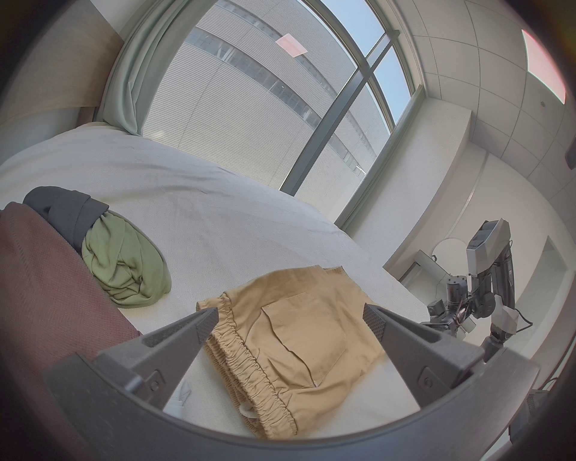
Input: What's the depth of the surface at (x=361, y=213) in this frame, in centimeters?
Output: 199 centimeters
Input: For this image, is the camera closer to the surface at (x=209, y=247) or not, when compared with the surface at (x=404, y=242)?
Output: yes
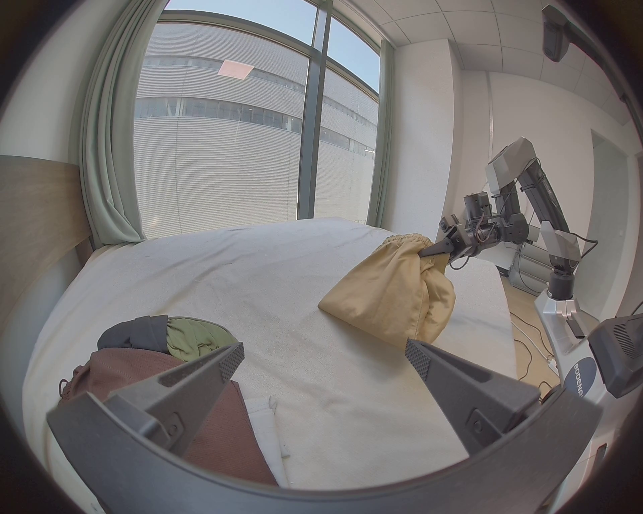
Input: What's the depth of the surface at (x=308, y=248) in this frame, in centimeters?
Output: 80 centimeters
Input: For this image, is the camera closer to the surface at (x=361, y=158) or not, when compared with the surface at (x=310, y=234)?
Output: no
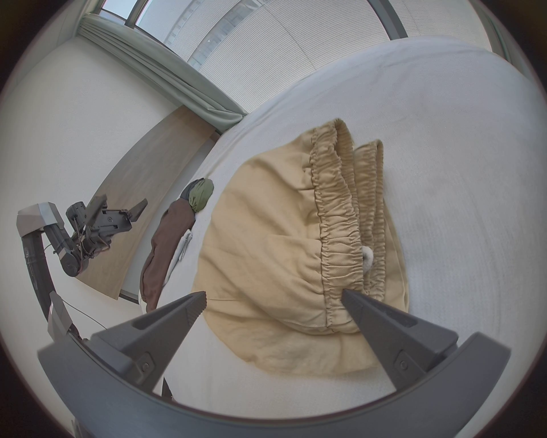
Input: What's the depth of the surface at (x=228, y=119) in this frame, in centimeters?
Output: 103 centimeters
Input: For this image, is the camera closer to the surface at (x=319, y=276) or not, when compared with the surface at (x=272, y=204)?
Output: yes
